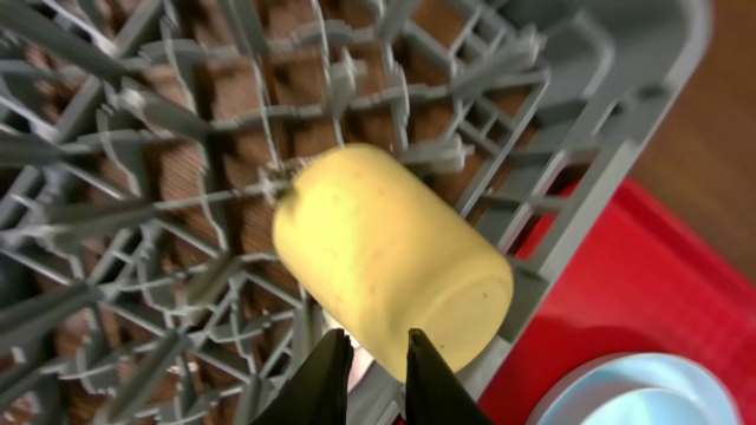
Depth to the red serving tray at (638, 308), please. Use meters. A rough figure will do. Approx. 0.28 m
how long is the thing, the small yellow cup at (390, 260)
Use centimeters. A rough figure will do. Approx. 10 cm
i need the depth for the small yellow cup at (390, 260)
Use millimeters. Approx. 133 mm
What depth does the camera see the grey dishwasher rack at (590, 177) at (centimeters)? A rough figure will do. Approx. 16 cm
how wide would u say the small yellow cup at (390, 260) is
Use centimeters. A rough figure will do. Approx. 6 cm
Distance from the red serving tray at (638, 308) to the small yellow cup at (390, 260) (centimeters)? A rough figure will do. Approx. 24 cm
